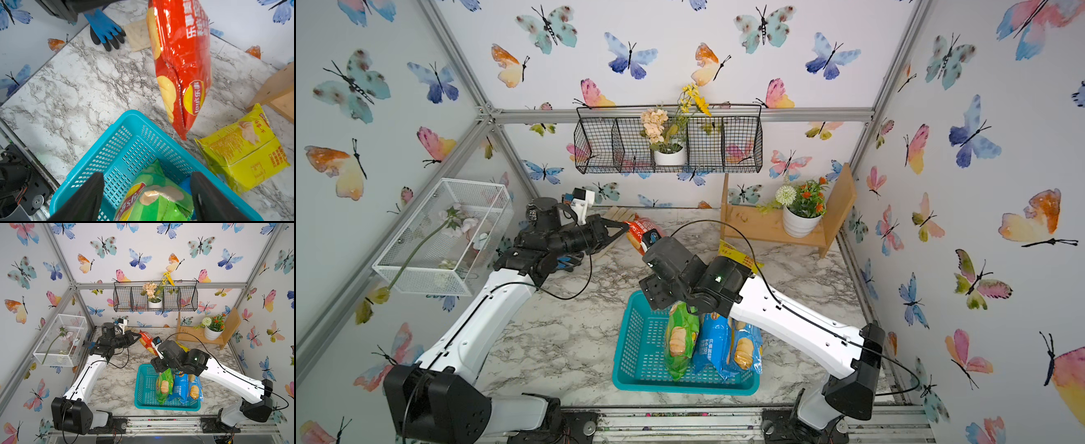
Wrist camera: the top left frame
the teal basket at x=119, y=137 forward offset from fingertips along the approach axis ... 191 mm.
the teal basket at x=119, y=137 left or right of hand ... Left.
